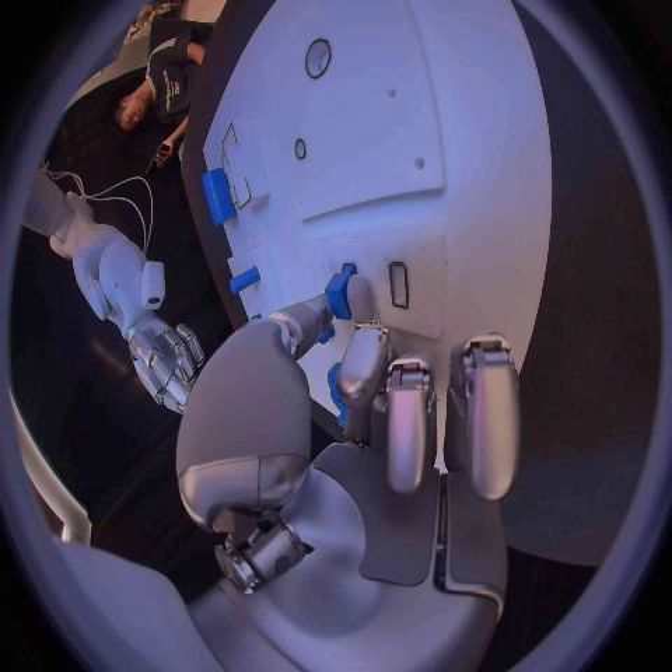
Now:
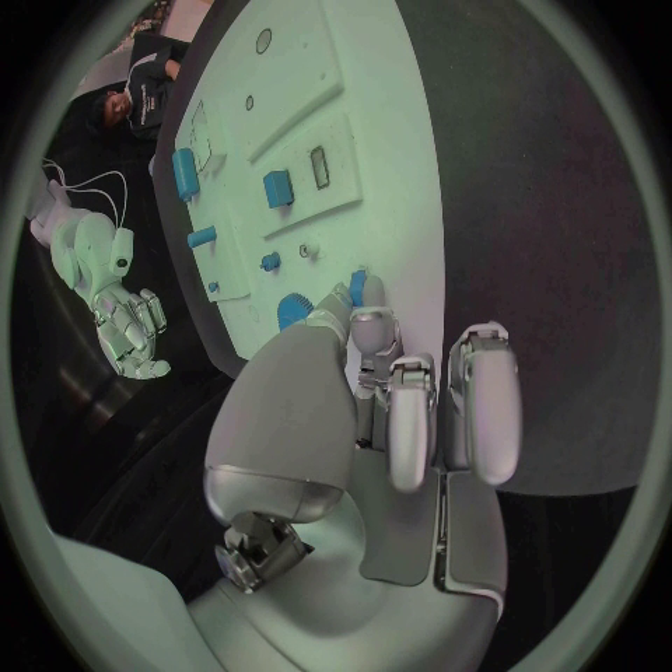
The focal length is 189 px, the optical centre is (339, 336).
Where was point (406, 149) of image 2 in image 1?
[503, 309]
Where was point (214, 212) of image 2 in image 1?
[257, 252]
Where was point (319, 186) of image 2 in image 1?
[395, 304]
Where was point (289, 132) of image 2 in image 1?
[357, 210]
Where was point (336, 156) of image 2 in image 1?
[422, 282]
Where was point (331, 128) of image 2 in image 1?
[420, 244]
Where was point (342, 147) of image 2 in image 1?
[431, 276]
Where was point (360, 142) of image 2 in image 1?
[453, 274]
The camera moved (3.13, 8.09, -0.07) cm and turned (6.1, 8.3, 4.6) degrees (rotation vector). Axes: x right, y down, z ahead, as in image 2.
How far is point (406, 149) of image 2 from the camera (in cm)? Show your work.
Match in image 1: (503, 309)
Lens distortion: too large to triangulate
Depth ≈ 8.8 cm
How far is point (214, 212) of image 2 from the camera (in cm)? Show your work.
Match in image 1: (257, 252)
Lens distortion: too large to triangulate
Depth ≈ 19.7 cm
